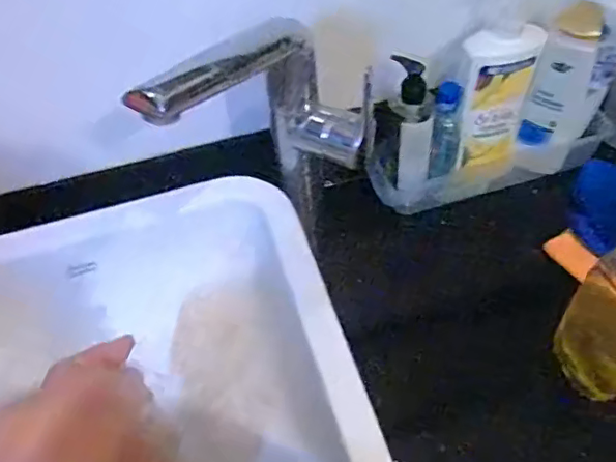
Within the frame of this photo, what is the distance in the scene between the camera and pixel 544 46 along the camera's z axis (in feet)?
2.01

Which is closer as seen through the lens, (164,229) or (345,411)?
(345,411)

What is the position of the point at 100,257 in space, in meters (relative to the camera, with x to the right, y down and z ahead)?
(-0.193, 0.025, 0.572)

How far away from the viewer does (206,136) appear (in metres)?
0.64

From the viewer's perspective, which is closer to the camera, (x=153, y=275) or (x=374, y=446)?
(x=374, y=446)

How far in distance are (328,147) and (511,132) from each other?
27.8 cm

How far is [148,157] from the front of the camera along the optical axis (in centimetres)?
64.6

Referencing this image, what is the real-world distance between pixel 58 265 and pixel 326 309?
25.5 centimetres

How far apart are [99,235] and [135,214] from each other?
37 millimetres

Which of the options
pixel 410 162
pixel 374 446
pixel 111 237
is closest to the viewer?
pixel 374 446

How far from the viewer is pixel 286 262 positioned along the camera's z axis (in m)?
0.52

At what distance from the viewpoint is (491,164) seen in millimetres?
711

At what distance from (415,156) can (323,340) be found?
0.929ft

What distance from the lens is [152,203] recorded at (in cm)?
57.0

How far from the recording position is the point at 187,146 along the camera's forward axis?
0.65 meters

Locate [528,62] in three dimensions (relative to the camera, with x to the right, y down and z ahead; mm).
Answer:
(227, -174, 604)

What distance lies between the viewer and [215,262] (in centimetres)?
58.7

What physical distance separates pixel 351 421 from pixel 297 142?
0.24 metres

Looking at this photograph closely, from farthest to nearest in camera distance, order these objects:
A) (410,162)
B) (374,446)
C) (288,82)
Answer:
(410,162), (288,82), (374,446)

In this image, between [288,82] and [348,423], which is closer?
[348,423]

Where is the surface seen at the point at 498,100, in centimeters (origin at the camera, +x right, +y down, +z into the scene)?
(20.3, -13.9, 62.6)

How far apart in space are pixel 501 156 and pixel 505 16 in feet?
0.54

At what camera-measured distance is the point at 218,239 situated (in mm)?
583
